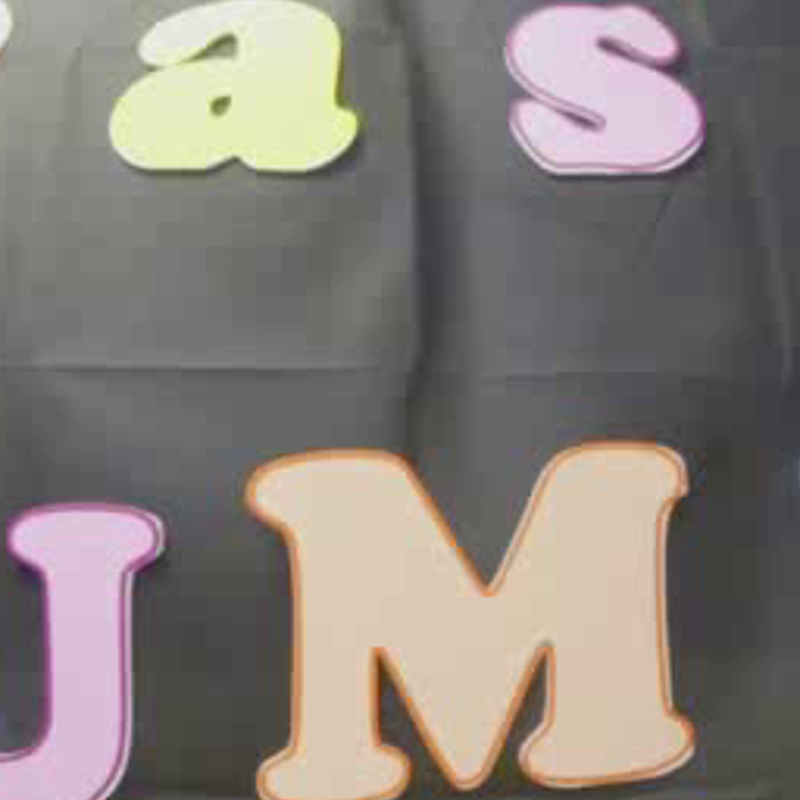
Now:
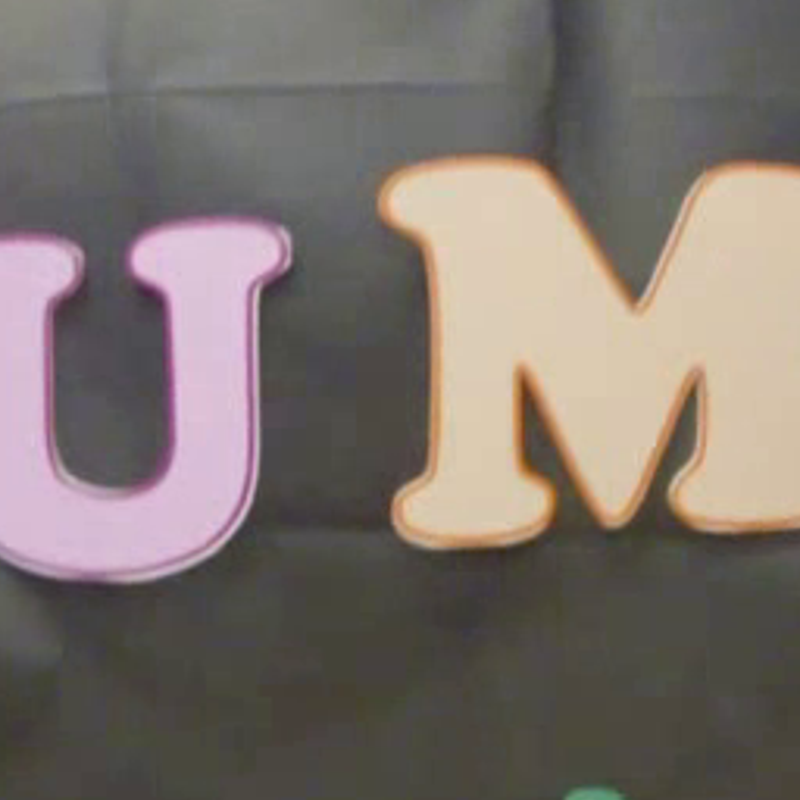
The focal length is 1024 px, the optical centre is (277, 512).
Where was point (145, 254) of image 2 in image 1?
[24, 534]
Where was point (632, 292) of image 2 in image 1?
[484, 574]
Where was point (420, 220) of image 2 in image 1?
[284, 511]
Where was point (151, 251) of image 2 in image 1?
[30, 532]
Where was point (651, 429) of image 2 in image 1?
[501, 701]
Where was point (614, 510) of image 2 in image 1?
[466, 775]
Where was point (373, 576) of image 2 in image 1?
out of view
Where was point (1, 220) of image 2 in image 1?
out of view
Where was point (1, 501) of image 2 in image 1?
out of view
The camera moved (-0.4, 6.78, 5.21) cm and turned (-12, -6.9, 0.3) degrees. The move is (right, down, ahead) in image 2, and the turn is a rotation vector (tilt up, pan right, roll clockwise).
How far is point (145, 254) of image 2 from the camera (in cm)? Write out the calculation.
Same point in image 1: (24, 534)
Lens distortion: too large to triangulate
Depth ≈ 74.0 cm
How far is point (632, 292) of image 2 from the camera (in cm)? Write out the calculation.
Same point in image 1: (484, 574)
Lens distortion: too large to triangulate
Depth ≈ 69.1 cm
